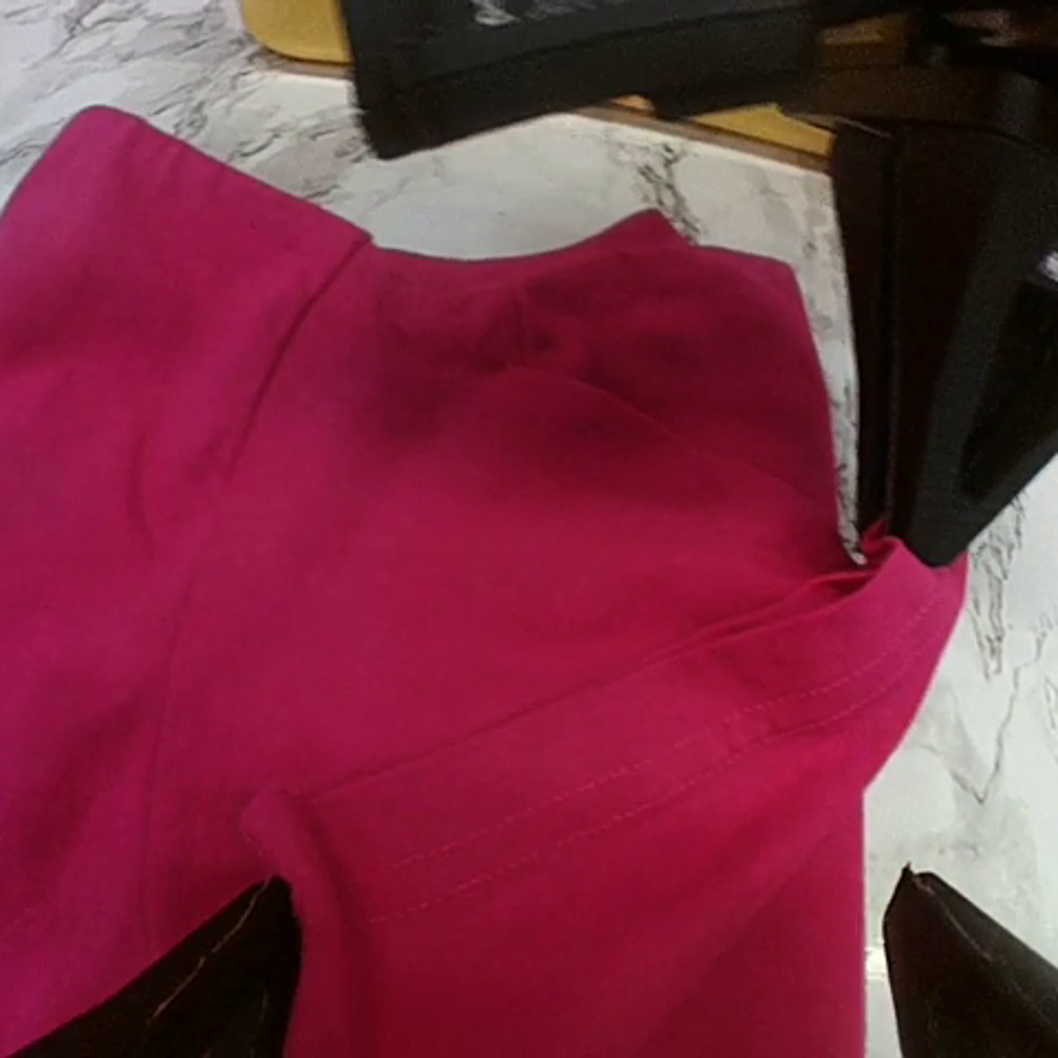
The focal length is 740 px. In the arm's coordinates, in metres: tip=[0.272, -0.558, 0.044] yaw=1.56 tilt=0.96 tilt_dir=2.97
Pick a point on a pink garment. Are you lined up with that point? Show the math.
Pink garment: pixel (424, 589)
Going straight down, the gripper lands at: (575, 930)
Offset right in the picture ~ -0.027 m
Offset up in the picture ~ 0.058 m
Picture right, in the arm's axes = (cos(yaw), sin(yaw)) = (cos(1.56), sin(1.56)) = (0.011, 1.000)
Picture up, in the arm's axes = (-sin(yaw), cos(yaw)) = (-1.000, 0.011)
Move = offset right * picture right + offset up * picture up = -0.027 * (0.011, 1.000) + 0.058 * (-1.000, 0.011) = (-0.058, -0.026) m
Goal = tip + move = (0.272, -0.558) + (-0.058, -0.026) = (0.214, -0.584) m
Distance to move = sqrt((-0.058)**2 + (-0.026)**2) = 0.064 m
Lined up (within 0.02 m)? 0.064 >= 0.02, so no
